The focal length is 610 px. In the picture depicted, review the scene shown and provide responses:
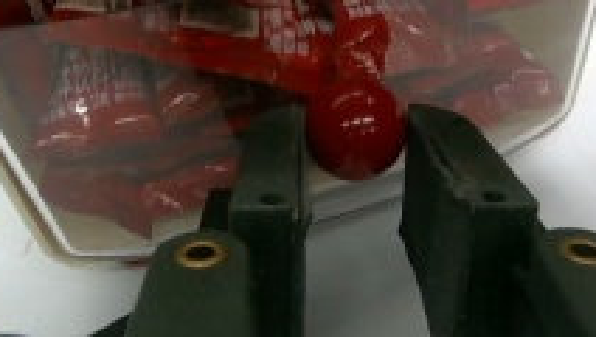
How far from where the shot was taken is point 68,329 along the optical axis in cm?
14.6

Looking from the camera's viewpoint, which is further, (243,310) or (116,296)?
(116,296)

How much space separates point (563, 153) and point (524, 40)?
5.3 cm

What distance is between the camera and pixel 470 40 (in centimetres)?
12.0

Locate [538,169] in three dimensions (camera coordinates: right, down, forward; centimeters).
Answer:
(6.4, 0.0, 16.3)

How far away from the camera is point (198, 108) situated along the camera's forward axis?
0.117 meters

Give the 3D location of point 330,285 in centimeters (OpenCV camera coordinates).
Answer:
(0.8, 2.7, 14.6)

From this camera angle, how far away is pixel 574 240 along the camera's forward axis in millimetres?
73

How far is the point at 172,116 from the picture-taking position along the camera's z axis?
0.117 meters

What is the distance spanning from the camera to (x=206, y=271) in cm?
6.7

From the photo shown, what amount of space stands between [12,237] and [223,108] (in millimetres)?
88

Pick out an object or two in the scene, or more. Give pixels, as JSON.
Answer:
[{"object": "clear drawer", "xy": [274, 57]}]

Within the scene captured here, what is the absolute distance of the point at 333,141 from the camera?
89 millimetres

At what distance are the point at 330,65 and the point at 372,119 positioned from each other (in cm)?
1.2

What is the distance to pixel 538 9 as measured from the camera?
0.395 ft

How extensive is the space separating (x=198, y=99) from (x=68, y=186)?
3.1 centimetres

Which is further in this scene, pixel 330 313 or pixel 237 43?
pixel 330 313

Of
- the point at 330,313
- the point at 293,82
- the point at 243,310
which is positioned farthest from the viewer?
the point at 330,313
